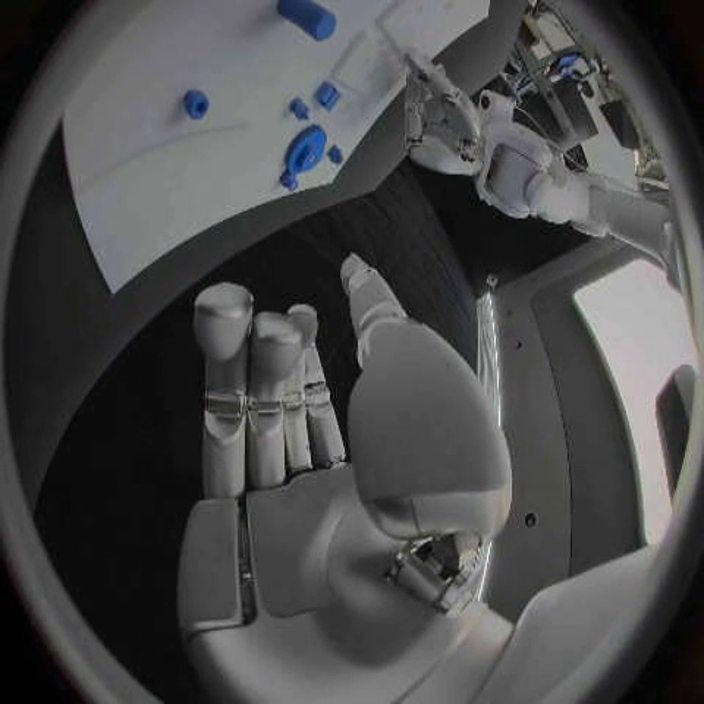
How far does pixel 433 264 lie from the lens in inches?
68.13

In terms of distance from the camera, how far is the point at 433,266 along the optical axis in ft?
5.62

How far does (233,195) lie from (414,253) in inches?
61.32

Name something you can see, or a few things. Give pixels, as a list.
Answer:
- board [145, 192]

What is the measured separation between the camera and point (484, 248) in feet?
7.68

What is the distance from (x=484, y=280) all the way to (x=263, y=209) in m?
3.25

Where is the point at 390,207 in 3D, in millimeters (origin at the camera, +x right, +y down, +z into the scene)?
(352, -912, 1385)

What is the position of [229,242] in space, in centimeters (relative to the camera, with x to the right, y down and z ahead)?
(-17.9, -13.4, 25.5)

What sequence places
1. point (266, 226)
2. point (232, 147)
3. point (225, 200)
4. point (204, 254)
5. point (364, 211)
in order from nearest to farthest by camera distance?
point (232, 147)
point (225, 200)
point (204, 254)
point (266, 226)
point (364, 211)

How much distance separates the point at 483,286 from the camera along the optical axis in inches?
100.59

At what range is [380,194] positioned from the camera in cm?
132.0

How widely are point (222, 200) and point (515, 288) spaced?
3322 mm

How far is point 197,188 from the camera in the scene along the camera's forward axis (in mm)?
125

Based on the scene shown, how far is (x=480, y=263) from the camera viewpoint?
2.45 m

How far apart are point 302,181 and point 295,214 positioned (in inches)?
4.49

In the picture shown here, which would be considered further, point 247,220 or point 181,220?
point 247,220

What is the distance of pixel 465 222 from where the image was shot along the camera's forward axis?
2.32 metres

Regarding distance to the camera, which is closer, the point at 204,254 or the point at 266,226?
the point at 204,254
